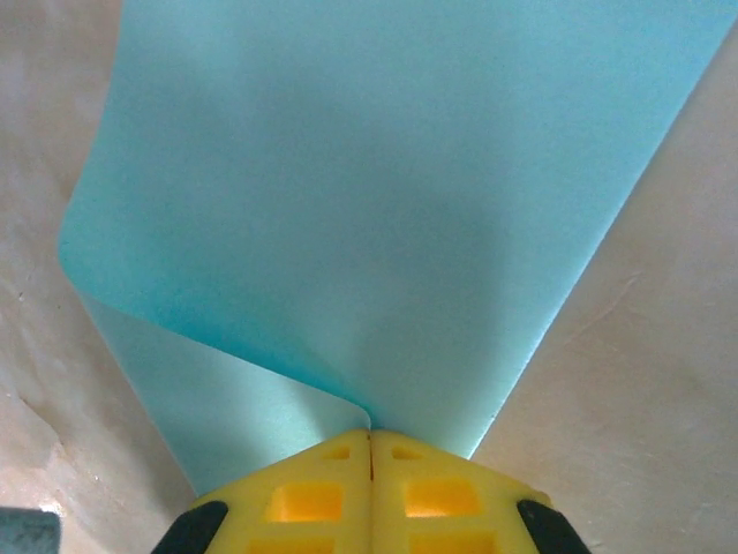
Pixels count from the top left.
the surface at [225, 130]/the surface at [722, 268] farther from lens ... The surface at [225, 130].
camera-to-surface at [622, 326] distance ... 67 millimetres.
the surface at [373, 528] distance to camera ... 59 millimetres.
